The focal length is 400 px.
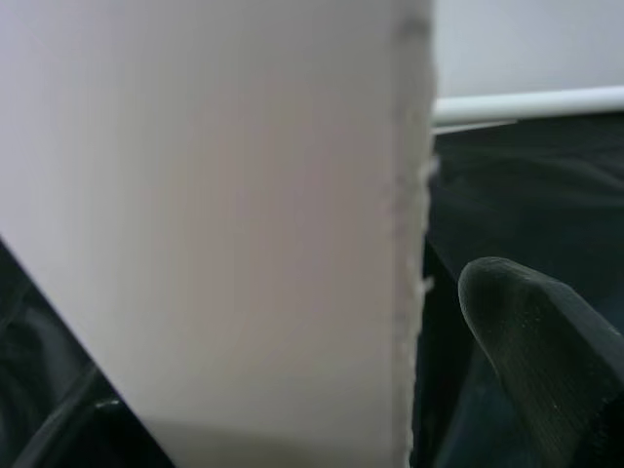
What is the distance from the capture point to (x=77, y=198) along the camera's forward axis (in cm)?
4.9

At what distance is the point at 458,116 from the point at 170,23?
0.50 meters

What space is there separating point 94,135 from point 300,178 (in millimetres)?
25

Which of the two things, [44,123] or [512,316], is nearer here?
[44,123]

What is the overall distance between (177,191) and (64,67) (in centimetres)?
1.8

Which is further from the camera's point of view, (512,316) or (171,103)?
(512,316)

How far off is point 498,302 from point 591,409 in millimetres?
28

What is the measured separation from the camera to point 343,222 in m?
0.05

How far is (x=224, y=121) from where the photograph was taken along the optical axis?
0.148 ft

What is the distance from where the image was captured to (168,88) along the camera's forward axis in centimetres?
4.4

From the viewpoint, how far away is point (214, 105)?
0.146 ft

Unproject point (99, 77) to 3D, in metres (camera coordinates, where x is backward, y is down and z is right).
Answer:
(-0.043, -0.017, -0.024)

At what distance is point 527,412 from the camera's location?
0.07 metres

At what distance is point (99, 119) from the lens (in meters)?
0.04

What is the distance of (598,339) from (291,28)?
0.06 meters

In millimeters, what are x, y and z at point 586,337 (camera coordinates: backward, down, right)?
(-62, 16, 42)

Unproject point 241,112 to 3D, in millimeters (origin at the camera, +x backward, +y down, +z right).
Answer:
(-45, -14, -9)

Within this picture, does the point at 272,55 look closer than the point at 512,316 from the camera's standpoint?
Yes

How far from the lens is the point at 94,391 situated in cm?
5.8

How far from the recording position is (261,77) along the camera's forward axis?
4.3 cm

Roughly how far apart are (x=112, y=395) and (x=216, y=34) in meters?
0.05
